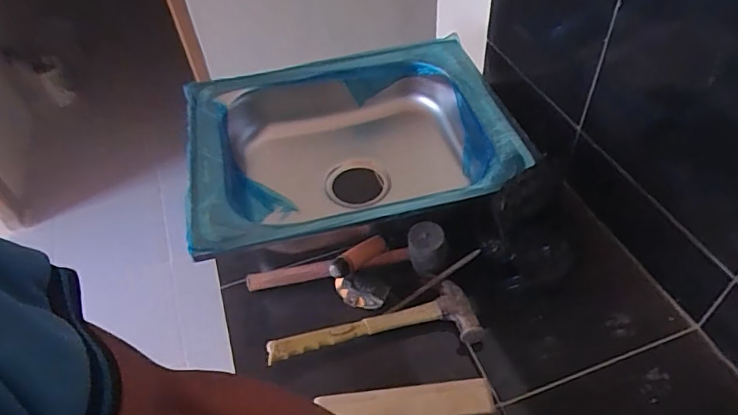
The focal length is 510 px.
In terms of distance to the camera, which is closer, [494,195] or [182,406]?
[182,406]

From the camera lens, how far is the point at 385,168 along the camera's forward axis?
3.111 feet

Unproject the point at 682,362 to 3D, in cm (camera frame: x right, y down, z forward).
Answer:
(40.0, 19.8, 64.6)

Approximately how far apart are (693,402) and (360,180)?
591 millimetres

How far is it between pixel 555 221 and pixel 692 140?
23.2 cm

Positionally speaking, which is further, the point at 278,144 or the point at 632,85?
the point at 278,144

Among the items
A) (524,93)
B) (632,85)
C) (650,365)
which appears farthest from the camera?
(524,93)

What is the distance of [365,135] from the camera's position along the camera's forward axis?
997 mm

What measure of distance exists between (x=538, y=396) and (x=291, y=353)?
0.314 meters

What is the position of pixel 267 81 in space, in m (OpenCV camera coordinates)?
(-0.193, -0.240, 0.962)

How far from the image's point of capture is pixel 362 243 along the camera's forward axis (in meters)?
0.709

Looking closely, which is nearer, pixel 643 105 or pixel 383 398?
pixel 383 398

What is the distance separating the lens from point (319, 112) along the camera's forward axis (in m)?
1.019

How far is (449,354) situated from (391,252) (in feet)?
0.533

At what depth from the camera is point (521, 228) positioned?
658mm

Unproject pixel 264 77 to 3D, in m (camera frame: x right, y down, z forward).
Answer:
(-0.197, -0.245, 0.955)

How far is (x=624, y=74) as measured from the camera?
2.328ft

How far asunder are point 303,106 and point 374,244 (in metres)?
0.397

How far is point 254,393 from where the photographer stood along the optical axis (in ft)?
1.110

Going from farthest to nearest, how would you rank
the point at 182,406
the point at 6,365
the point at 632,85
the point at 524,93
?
the point at 524,93 > the point at 632,85 > the point at 182,406 > the point at 6,365

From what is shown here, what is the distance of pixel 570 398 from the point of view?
2.034 feet

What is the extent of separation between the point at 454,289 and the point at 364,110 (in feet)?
1.474

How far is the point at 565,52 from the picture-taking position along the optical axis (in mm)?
1106
